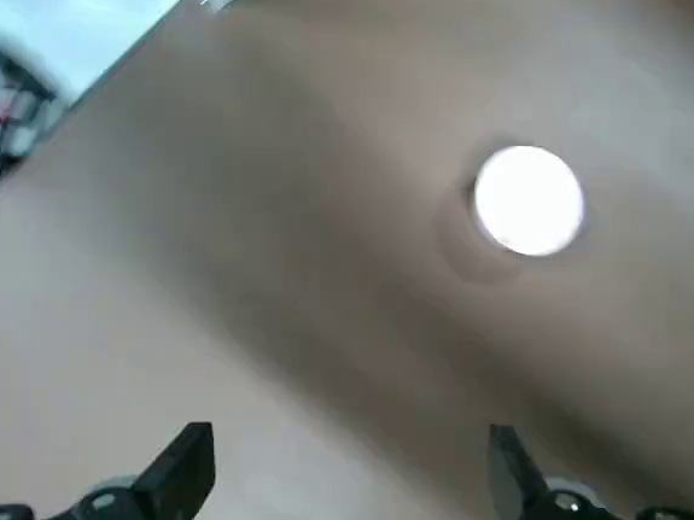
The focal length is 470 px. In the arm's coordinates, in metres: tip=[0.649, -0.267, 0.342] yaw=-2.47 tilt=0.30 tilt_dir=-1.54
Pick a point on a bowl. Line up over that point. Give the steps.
Bowl: at (528, 200)
Where the gripper would land: (319, 362)
Gap right in the image ~ 0.232 m
Gap up in the image ~ 0.178 m
Image right, in the arm's axes = (cos(yaw), sin(yaw)) = (cos(-2.47), sin(-2.47)) = (-0.783, -0.622)
Image up, in the arm's axes = (-sin(yaw), cos(yaw)) = (0.622, -0.783)
Move = gap right * image right + gap up * image up = 0.232 * (-0.783, -0.622) + 0.178 * (0.622, -0.783) = (-0.071, -0.284) m
New position = tip + move = (0.649, -0.267) + (-0.071, -0.284) = (0.578, -0.551) m
Length of the move = sqrt((-0.071)**2 + (-0.284)**2) = 0.293 m
Lined up before moving (within 0.02 m)? 0.293 >= 0.02, so no
